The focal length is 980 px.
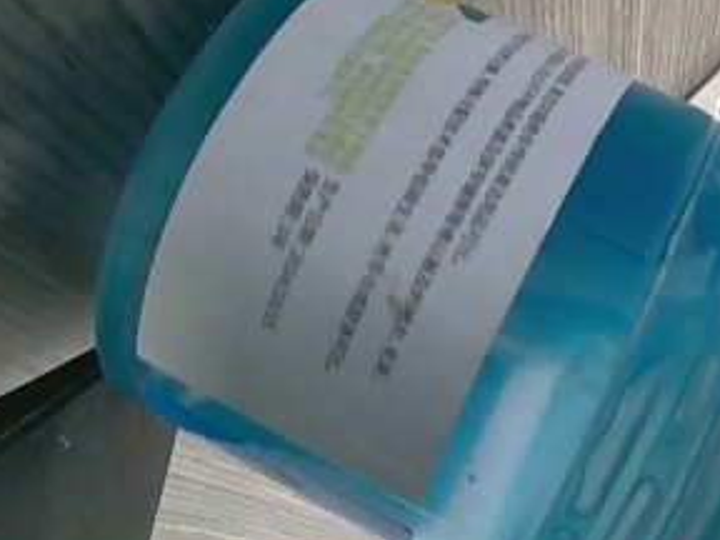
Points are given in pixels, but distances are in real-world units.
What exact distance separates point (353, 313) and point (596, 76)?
0.117 ft

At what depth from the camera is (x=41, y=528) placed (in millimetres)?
106

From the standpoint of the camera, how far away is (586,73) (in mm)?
101

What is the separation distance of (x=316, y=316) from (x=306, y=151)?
0.016m

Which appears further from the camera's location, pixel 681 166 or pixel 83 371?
pixel 83 371

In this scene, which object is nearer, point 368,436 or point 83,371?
point 368,436

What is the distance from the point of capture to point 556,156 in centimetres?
9.3

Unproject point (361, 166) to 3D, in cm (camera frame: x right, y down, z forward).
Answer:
(0.0, -1.0, 9.6)

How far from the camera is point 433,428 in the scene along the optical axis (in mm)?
94

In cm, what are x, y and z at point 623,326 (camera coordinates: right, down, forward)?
(2.4, 0.5, 8.9)

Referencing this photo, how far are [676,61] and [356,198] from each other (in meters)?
0.190

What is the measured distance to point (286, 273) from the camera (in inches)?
3.82

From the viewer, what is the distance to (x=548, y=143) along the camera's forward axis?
3.70 inches

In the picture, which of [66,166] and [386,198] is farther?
[66,166]

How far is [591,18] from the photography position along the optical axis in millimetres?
201

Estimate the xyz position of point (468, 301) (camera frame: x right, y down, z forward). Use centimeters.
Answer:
(1.0, 0.3, 9.2)

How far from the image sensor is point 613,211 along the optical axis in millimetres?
90

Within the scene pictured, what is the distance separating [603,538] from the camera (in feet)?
0.302

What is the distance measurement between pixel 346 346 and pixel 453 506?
0.061ft

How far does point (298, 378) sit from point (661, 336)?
35 mm

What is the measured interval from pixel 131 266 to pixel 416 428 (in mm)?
34
